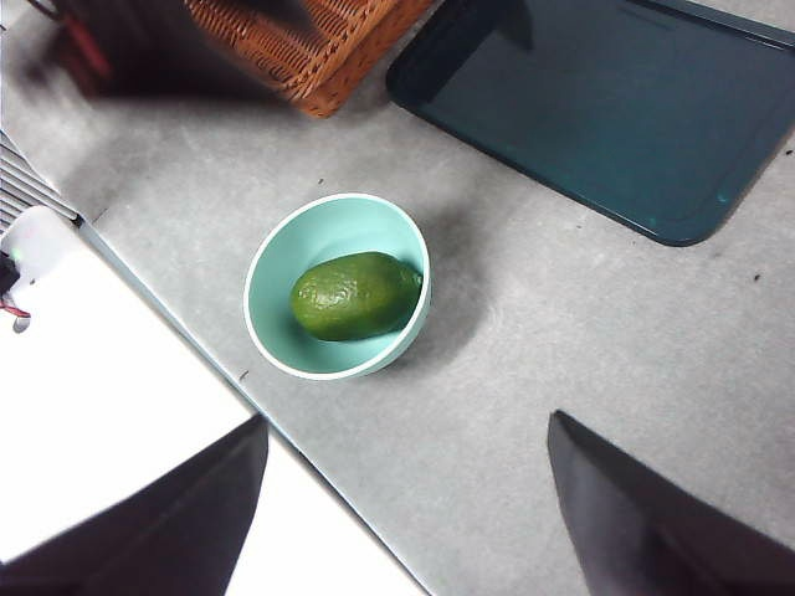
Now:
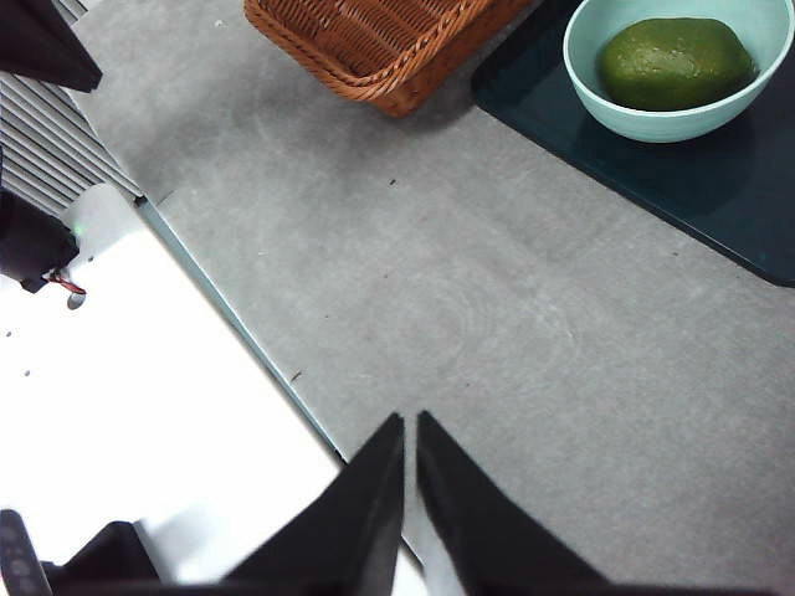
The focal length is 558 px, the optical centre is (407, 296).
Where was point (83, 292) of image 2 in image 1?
[28, 315]
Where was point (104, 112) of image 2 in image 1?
[32, 134]
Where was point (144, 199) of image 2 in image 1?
[81, 219]
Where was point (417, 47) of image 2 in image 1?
[328, 52]
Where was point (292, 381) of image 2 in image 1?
[241, 380]
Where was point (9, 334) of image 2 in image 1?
out of view
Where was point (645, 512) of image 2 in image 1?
hidden
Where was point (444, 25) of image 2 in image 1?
[351, 29]
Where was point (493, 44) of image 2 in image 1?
[404, 42]
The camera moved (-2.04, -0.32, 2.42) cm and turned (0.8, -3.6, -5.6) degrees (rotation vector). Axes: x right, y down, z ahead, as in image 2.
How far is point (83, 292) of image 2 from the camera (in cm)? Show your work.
Same point in image 1: (28, 315)
Lens distortion: small
With the camera's turn undone = (28, 315) rotated by (-0.8, 3.6, 5.6) degrees = (77, 288)
Shift in x = 77 - 83 = -6 px, too small to triangulate
Depth ≈ 47.5 cm
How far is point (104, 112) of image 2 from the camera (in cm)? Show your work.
Same point in image 1: (32, 134)
Lens distortion: small
With the camera's turn undone = (32, 134) rotated by (-0.8, 3.6, 5.6) degrees = (98, 116)
Shift in x = 98 - 104 = -6 px, too small to triangulate
Depth ≈ 57.0 cm
